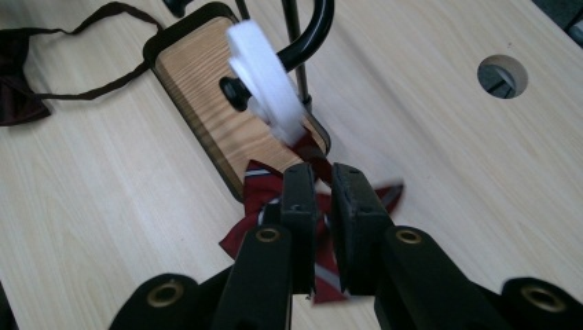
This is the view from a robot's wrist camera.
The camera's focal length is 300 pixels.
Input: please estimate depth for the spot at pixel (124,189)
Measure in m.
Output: 0.293 m.
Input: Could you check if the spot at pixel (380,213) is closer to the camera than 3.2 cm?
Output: No.
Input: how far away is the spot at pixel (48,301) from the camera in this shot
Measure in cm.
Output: 27.3 cm.
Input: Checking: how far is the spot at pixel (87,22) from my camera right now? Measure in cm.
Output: 33.0 cm.
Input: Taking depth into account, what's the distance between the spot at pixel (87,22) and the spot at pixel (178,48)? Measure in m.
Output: 0.116 m.
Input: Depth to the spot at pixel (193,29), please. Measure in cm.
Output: 31.5 cm.
